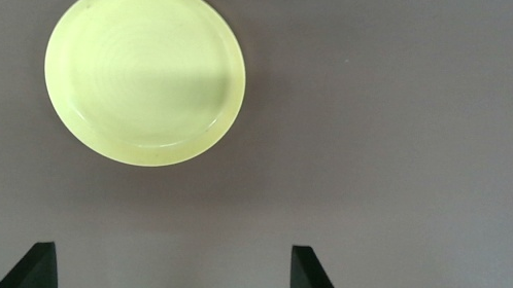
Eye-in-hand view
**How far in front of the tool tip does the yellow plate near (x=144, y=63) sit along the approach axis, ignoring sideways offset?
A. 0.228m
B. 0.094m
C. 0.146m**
A

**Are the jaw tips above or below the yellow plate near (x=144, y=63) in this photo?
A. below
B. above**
A

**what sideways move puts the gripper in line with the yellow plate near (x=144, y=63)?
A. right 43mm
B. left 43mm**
B

